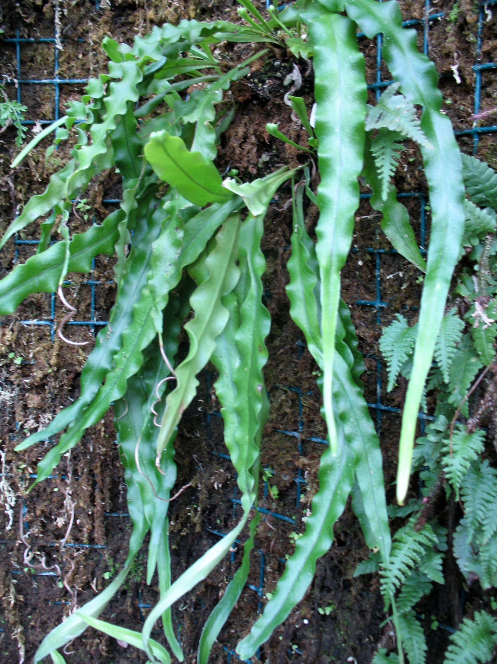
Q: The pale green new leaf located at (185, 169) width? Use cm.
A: 3.9 cm
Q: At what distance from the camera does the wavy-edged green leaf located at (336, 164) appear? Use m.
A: 0.547 m
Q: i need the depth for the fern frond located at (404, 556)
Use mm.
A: 607 mm
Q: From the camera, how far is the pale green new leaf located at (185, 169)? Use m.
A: 0.548 m
